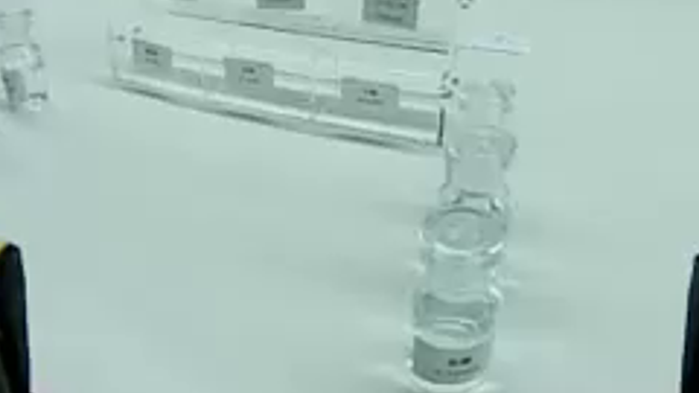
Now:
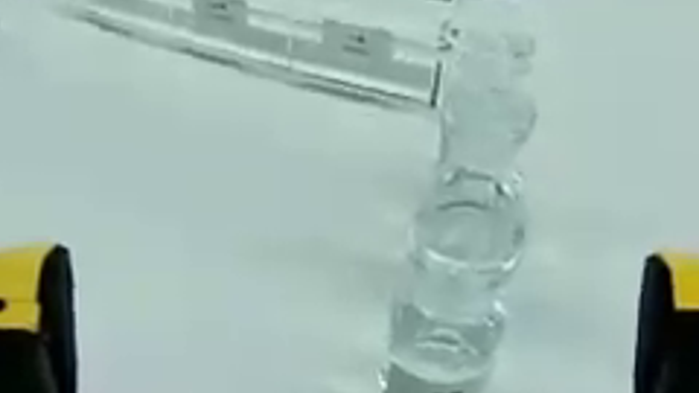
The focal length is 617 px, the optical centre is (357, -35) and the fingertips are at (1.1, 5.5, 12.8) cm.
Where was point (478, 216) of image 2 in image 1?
[475, 219]
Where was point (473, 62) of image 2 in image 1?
[471, 105]
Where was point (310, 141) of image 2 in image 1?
[334, 182]
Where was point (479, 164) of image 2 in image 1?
[475, 185]
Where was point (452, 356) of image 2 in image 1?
[461, 332]
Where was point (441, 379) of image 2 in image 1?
[453, 347]
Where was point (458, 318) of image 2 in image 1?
[462, 297]
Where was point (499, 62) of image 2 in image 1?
[492, 103]
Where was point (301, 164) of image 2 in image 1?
[330, 200]
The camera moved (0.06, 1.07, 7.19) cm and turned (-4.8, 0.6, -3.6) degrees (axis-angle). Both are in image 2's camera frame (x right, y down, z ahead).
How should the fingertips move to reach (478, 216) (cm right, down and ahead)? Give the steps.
Same point in image 1: (475, 219)
Lens distortion: too large to triangulate
Depth by eye ≈ 18.3 cm
Right of the camera ≈ 3.9 cm
Down from the camera ≈ 8.1 cm
Offset = (right, down, depth) - fingertips = (3.9, 8.1, 18.3) - (1.1, 5.5, 12.8) = (2.8, 2.6, 5.5) cm
Between the fingers? no
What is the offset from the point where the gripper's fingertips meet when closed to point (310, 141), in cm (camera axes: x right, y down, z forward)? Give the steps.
Same point in image 1: (334, 182)
Lens distortion: too large to triangulate
Depth by eye ≈ 37.8 cm
Right of the camera ≈ -3.0 cm
Down from the camera ≈ 11.2 cm
Offset = (right, down, depth) - fingertips = (-3.0, 11.2, 37.8) - (1.1, 5.5, 12.8) = (-4.1, 5.7, 25.0) cm
Between the fingers? no
